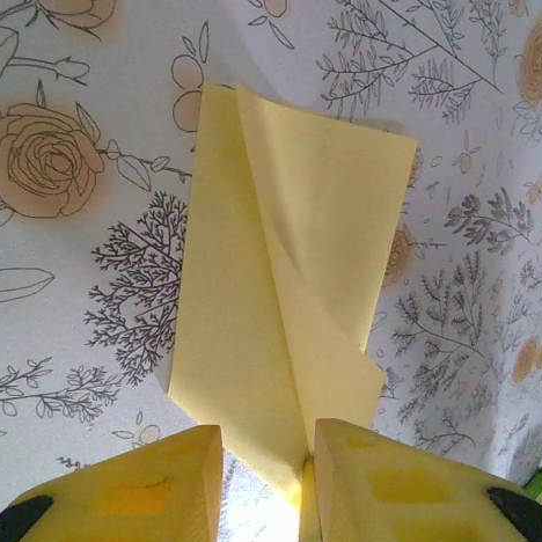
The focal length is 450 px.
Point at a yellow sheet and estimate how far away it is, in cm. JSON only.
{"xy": [297, 196], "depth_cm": 15.8}
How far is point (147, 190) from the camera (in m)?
0.125
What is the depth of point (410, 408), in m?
0.256
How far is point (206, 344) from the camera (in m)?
0.152
